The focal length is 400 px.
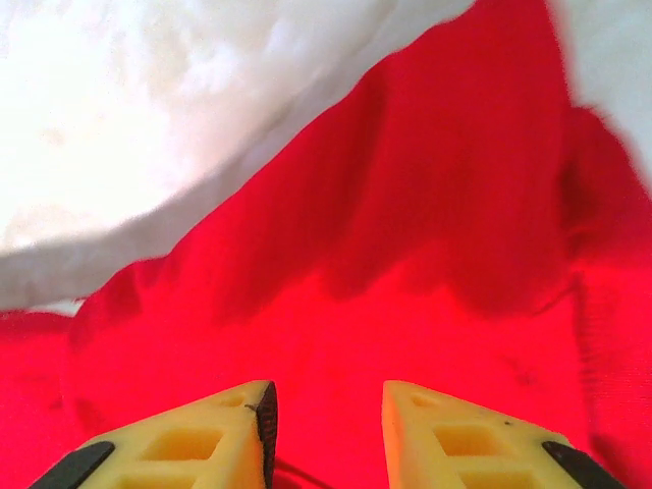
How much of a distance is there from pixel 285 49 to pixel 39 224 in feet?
0.39

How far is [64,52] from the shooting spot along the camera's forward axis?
0.13 meters

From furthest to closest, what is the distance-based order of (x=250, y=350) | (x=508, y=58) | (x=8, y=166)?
(x=8, y=166)
(x=250, y=350)
(x=508, y=58)

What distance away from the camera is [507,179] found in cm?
11.0

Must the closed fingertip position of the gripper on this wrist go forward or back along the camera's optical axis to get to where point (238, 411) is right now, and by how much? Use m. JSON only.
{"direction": "back", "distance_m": 0.019}

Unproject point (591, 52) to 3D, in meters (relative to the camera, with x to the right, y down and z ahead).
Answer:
(0.071, -0.052, 0.106)

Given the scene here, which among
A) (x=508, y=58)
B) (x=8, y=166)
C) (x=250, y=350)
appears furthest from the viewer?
(x=8, y=166)

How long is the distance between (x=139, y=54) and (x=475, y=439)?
143 millimetres

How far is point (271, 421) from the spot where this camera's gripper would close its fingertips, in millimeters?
14

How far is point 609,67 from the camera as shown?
0.347ft

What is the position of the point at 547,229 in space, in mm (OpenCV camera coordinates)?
(62, -5, 112)

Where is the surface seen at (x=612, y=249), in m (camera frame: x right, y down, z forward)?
(0.082, 0.000, 0.113)

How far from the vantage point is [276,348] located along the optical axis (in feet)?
0.42

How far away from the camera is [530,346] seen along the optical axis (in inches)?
4.86

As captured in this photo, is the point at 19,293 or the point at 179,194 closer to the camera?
the point at 179,194

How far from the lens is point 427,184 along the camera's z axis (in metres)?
0.11

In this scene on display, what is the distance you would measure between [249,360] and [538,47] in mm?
121

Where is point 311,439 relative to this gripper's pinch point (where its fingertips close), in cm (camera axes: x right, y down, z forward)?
(-0.6, 3.1, 4.6)

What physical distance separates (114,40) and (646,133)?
0.532 ft

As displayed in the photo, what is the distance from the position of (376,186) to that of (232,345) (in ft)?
0.21

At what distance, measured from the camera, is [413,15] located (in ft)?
0.36

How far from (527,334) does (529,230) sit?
3.3 centimetres

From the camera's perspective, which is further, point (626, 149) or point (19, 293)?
point (19, 293)

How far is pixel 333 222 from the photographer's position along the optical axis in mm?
116

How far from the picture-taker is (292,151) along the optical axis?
0.377 ft

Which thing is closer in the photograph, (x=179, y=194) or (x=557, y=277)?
(x=557, y=277)

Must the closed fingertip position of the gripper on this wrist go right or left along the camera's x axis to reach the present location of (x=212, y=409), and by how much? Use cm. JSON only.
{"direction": "left", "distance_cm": 2.2}
